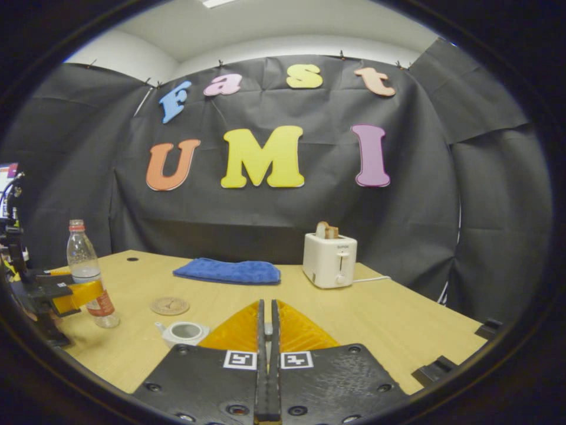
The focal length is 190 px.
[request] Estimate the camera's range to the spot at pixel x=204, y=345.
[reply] Approximately 0.072 m
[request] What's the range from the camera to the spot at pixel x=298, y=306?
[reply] Approximately 0.418 m
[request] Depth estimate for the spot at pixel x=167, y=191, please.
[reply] Approximately 0.816 m
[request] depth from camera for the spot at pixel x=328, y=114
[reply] Approximately 0.790 m
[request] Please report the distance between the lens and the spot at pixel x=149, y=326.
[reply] Approximately 0.232 m
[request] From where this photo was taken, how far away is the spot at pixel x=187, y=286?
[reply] Approximately 0.480 m
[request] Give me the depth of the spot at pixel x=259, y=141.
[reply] Approximately 0.823 m
